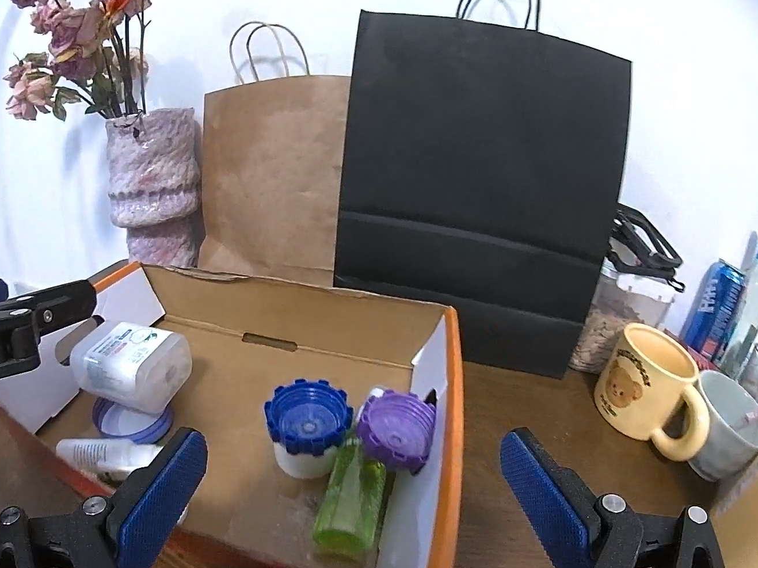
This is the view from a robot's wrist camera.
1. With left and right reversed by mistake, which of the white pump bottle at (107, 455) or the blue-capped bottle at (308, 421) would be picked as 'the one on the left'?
the blue-capped bottle
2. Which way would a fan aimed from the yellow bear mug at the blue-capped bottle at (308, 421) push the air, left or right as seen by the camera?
left
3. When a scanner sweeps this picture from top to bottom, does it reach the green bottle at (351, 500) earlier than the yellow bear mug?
no
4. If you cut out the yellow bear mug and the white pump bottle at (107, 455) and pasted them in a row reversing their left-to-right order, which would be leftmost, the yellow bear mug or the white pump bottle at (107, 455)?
the yellow bear mug
